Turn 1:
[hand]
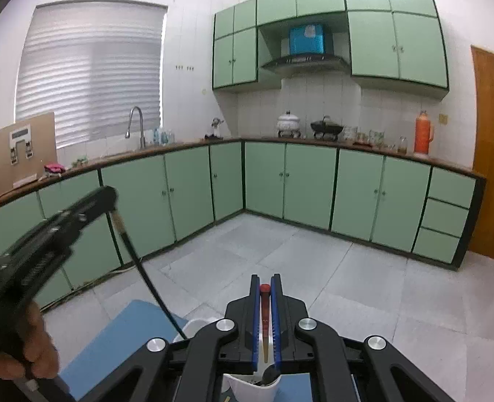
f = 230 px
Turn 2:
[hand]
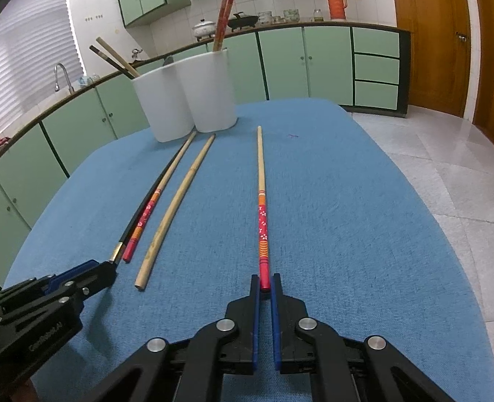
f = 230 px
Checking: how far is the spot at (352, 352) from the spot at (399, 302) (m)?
0.06 m.

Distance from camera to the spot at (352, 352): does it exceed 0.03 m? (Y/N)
Y.

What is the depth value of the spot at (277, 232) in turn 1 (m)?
1.93 m.

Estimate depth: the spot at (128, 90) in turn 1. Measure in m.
1.62 m.

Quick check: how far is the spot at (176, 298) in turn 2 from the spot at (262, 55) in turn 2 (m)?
1.92 m.

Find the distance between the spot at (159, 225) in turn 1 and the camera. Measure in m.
1.57 m.

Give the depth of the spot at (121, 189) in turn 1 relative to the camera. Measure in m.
1.30 m.

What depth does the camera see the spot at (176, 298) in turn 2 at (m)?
0.13 m.

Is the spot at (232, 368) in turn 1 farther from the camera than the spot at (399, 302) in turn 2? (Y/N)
N.

